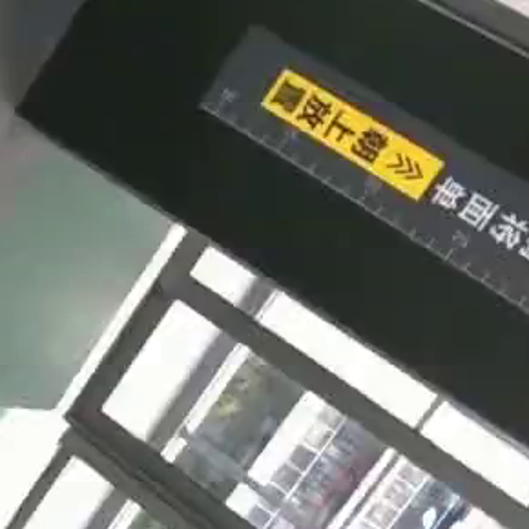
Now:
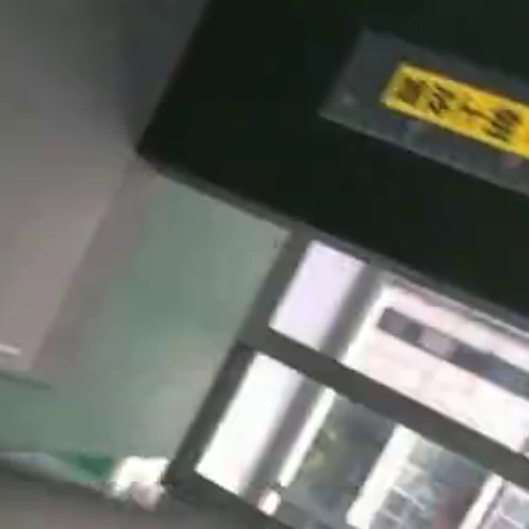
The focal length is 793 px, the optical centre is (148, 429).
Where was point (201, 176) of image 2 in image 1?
[78, 149]
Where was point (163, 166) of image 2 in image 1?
[44, 133]
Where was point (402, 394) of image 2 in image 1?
[313, 360]
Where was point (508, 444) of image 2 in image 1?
[404, 419]
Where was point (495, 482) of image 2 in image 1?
[392, 450]
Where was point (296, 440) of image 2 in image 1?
[207, 388]
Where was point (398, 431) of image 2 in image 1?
[307, 392]
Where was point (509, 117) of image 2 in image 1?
[378, 141]
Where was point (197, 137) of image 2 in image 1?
[79, 108]
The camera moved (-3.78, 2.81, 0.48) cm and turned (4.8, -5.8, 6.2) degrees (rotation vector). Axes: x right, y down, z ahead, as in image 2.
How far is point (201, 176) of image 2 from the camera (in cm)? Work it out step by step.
Match in image 1: (78, 149)
Lens distortion: small
Corrected for the turn = (78, 149) rotated by (-4.8, 5.8, -6.2) degrees = (134, 228)
Disparity in x = 134 − 201 = -67 px
Pixels from centre = 134 − 148 = -14 px
Depth = (focal length × move right − pixels from centre × move ahead) / disparity = (793 × (-3.78) − (-14) × 0.48) / (-67) = (-2997.54 − (-6.72)) / (-67) = -2990.82 / (-67) = 44.6 cm
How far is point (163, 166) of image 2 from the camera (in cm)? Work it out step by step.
Match in image 1: (44, 133)
Lens distortion: small
Corrected for the turn = (44, 133) rotated by (-4.8, 5.8, -6.2) degrees = (100, 217)
Disparity in x = 100 − 163 = -63 px
Pixels from centre = 100 − 148 = -48 px
Depth = (focal length × move right − pixels from centre × move ahead) / disparity = (793 × (-3.78) − (-48) × 0.48) / (-63) = (-2997.54 − (-23.04)) / (-63) = -2974.5 / (-63) = 47.2 cm
